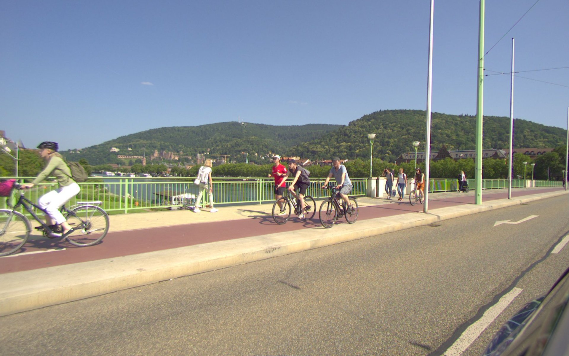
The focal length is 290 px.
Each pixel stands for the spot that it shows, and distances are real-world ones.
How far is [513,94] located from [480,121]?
6.47 metres

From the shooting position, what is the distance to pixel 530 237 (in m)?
7.45

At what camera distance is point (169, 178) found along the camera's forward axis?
9271 millimetres

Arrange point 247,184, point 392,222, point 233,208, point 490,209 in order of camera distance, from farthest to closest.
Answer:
1. point 490,209
2. point 247,184
3. point 233,208
4. point 392,222

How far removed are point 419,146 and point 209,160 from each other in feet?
51.9

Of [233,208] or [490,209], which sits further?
[490,209]

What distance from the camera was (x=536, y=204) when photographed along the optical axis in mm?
16417

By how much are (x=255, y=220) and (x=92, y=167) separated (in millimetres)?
4176

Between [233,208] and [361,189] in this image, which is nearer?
[233,208]

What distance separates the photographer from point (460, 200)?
1558 cm

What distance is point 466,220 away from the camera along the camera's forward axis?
1037 centimetres

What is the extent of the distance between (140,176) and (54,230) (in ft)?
13.4

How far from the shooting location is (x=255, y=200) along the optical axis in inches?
459

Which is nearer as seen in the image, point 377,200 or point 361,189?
point 377,200

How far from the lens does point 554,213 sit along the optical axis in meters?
12.5

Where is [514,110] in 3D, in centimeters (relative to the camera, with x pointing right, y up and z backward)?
(1476, 390, -1860)

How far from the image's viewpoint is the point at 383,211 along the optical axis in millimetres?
10775

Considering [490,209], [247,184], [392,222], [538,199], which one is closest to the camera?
[392,222]

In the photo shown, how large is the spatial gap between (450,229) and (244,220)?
19.5 ft

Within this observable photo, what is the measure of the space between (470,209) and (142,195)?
41.3ft

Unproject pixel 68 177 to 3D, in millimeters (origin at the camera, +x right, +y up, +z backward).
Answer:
(-3560, -54, -4934)

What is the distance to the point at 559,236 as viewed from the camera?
7642 mm

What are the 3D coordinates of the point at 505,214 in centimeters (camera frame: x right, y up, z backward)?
(917, -157, -1202)
